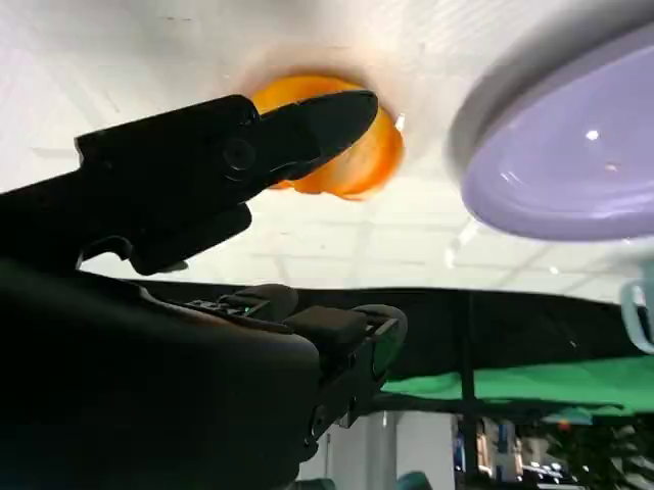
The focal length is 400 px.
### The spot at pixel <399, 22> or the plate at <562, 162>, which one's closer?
spot at pixel <399, 22>

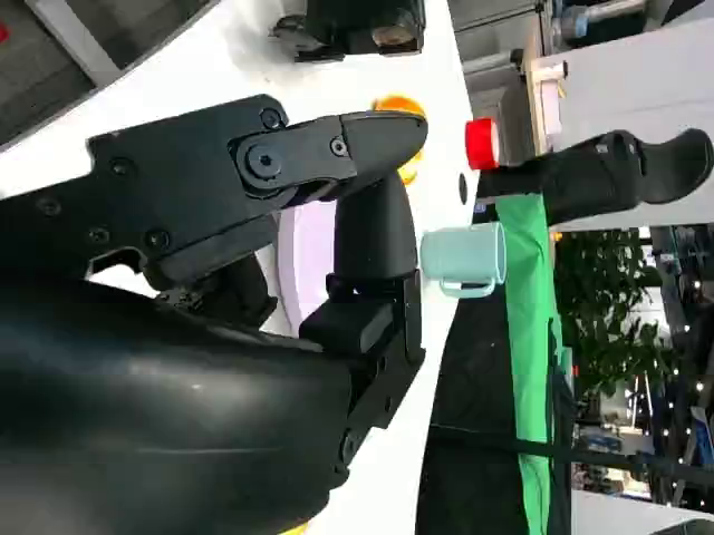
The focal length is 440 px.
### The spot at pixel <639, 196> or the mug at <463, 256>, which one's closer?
mug at <463, 256>

